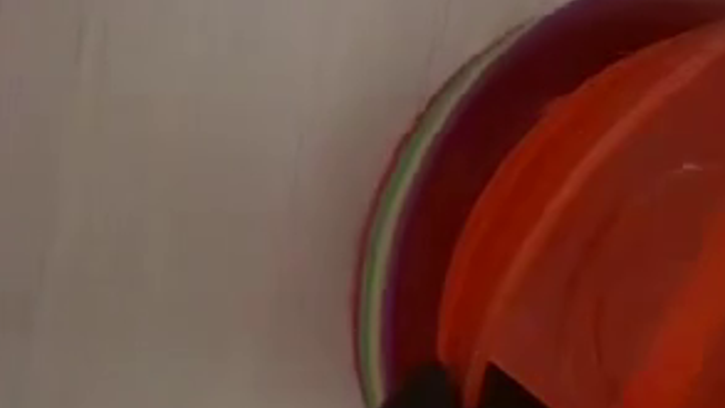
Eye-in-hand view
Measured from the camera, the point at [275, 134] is 18.7 cm away.
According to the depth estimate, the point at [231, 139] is 18.5 cm from the camera.
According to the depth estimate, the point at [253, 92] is 18.6 cm from the camera.
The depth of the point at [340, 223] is 19.0 cm.
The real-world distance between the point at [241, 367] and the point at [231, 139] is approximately 5.2 cm.
